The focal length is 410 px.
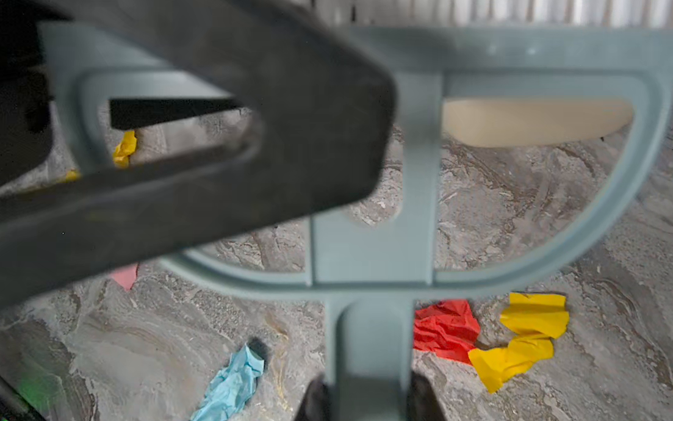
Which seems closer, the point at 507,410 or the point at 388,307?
the point at 388,307

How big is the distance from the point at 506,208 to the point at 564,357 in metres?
0.119

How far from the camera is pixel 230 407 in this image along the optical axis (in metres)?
0.361

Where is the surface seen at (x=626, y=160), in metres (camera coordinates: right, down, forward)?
(0.056, -0.009, 0.074)

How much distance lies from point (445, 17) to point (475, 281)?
0.166 ft

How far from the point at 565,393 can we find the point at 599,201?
0.294 meters

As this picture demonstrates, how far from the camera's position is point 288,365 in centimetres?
37.3

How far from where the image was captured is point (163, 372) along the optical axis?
0.400 metres

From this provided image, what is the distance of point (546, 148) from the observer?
0.362 metres

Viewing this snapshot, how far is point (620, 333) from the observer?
31.2 centimetres

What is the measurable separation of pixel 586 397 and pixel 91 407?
0.422 m

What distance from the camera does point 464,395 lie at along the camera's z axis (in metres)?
0.331

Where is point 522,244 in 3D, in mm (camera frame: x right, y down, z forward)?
(161, 26, 347)

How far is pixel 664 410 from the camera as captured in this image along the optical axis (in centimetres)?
29.3

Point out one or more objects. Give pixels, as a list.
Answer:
- brush [373, 256]

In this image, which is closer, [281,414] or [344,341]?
[344,341]

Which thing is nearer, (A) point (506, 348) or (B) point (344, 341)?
(B) point (344, 341)

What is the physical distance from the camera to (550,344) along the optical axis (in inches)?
12.48
